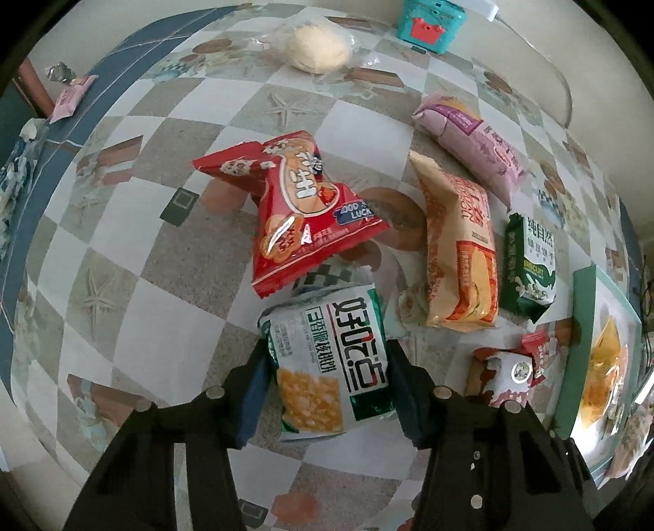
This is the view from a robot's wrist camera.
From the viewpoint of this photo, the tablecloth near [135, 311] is 0.122 meters away.
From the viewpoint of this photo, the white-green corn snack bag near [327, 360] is 0.103 meters away.
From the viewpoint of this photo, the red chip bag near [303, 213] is 0.099 meters away.
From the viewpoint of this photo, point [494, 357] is 0.117 meters away.
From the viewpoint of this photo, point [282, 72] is 0.168 meters away.
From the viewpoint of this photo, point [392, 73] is 0.183 meters away.
